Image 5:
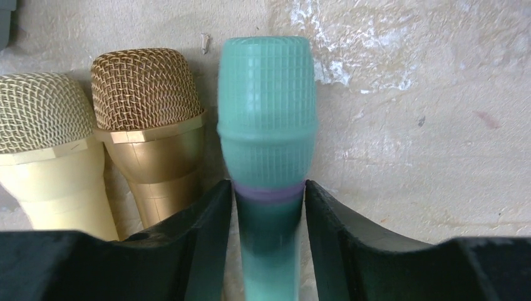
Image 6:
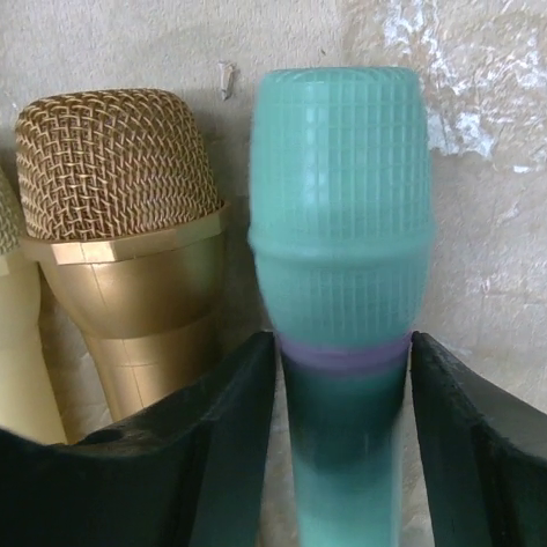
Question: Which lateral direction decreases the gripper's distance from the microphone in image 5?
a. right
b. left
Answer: b.

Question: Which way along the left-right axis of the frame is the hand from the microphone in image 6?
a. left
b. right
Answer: b.

